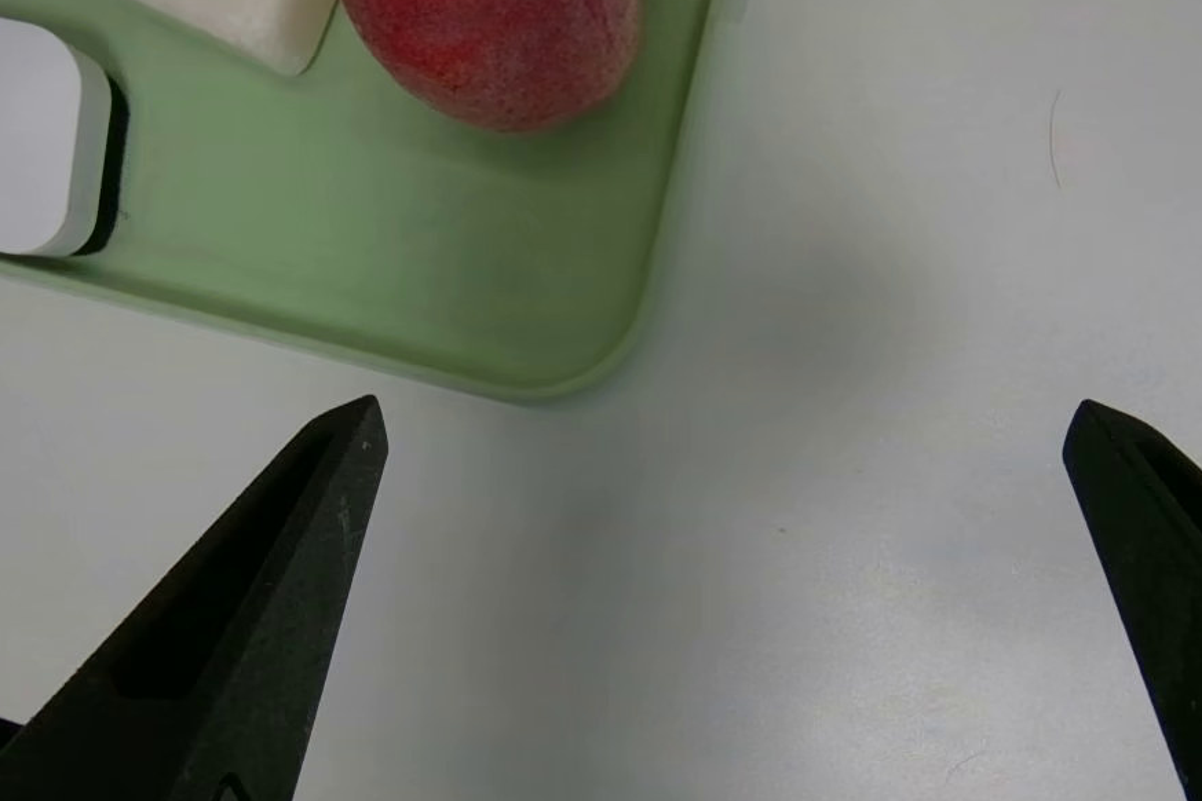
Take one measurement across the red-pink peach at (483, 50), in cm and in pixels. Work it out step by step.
Physical size ≈ 6.0 cm
Endpoints: (371, 50), (636, 50)
Apparent size = 636 − 371 = 265 px
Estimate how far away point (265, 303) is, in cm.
25.6
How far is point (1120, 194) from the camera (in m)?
0.222
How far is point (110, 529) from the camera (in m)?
0.273
